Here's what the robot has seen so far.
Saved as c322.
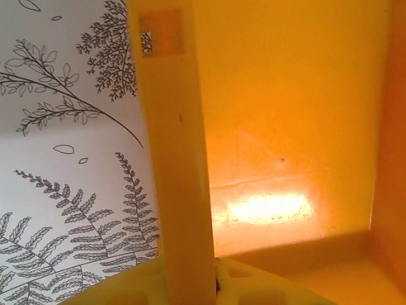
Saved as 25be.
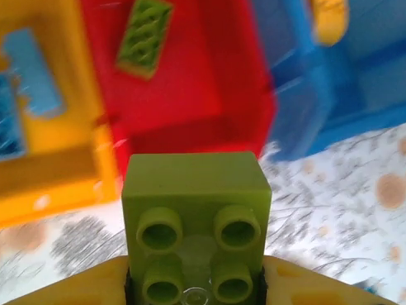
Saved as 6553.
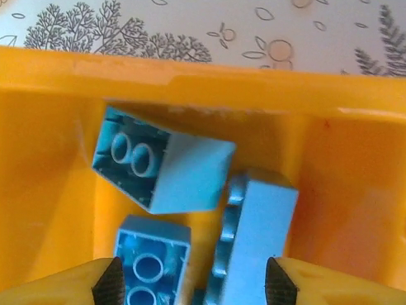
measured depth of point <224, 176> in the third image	0.141 m.
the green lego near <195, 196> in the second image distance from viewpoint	0.067 m.
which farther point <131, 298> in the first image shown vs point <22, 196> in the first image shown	Point <22, 196> in the first image shown.
